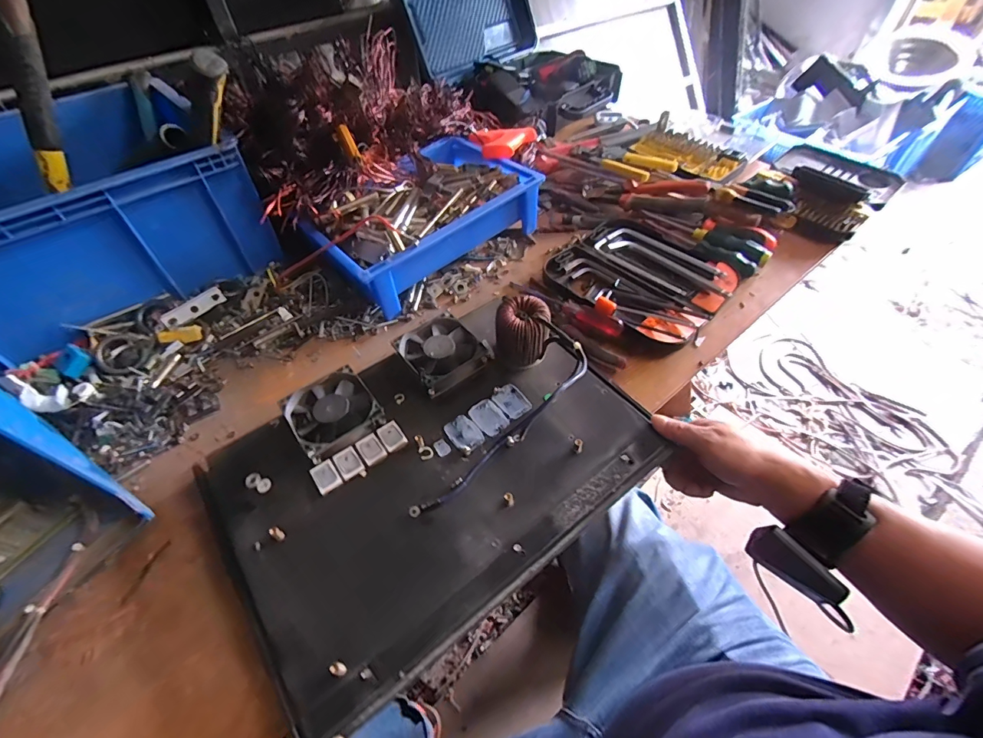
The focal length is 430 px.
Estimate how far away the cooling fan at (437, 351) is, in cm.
48.7
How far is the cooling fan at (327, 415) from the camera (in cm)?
43.8
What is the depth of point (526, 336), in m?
0.447
